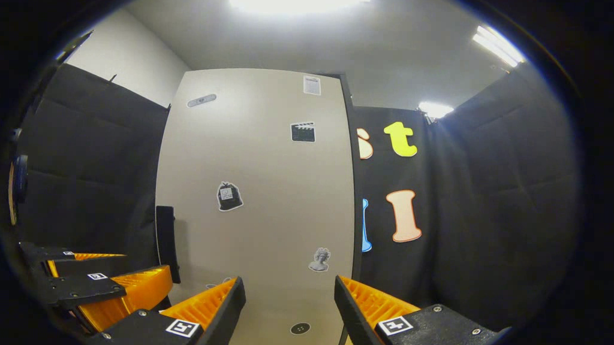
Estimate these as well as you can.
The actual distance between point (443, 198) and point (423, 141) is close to 411 mm.
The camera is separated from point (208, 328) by 57 mm.
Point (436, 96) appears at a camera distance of 1714 mm.
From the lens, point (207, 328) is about 57 mm away.
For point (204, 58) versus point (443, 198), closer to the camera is point (443, 198).
